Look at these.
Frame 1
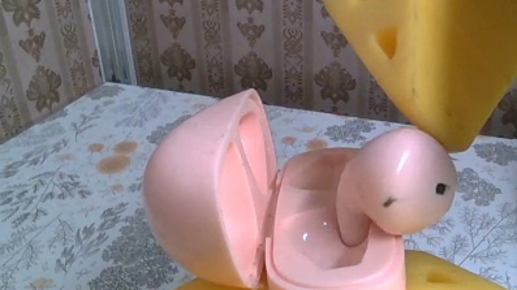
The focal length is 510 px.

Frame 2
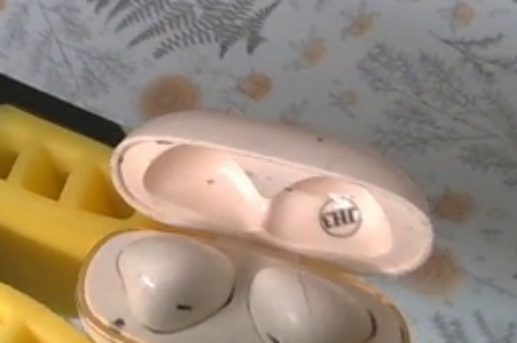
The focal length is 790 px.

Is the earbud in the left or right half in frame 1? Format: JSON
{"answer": "right"}
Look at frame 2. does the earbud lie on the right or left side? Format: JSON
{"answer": "left"}
